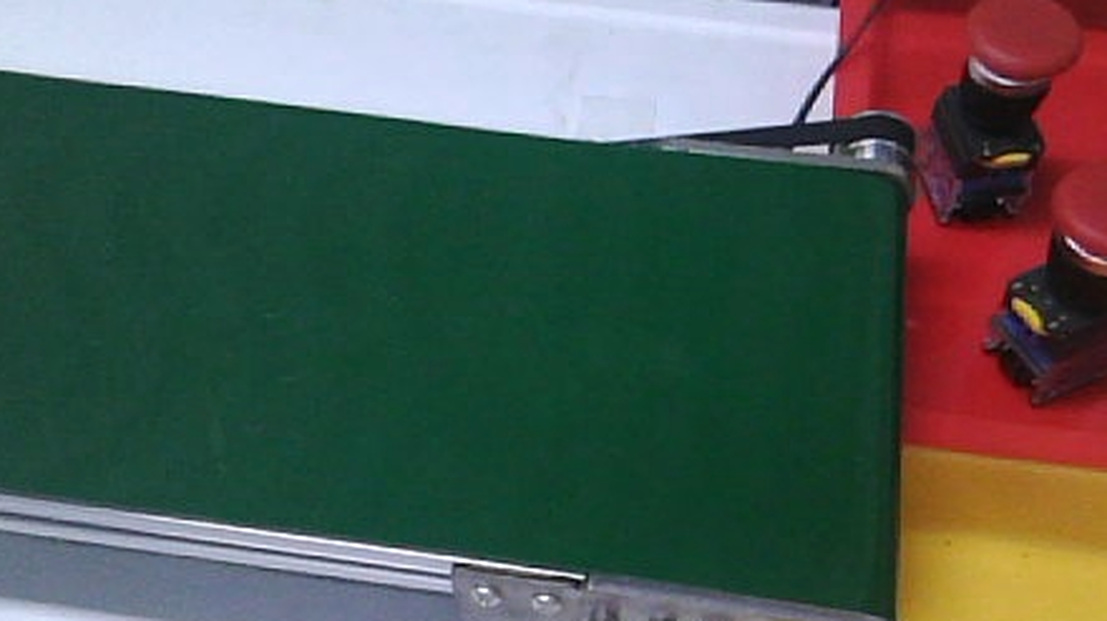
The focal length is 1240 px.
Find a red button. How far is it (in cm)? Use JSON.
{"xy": [1022, 31], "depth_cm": 40.0}
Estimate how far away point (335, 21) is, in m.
0.52
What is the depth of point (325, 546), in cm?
31.2
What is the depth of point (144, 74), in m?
0.51
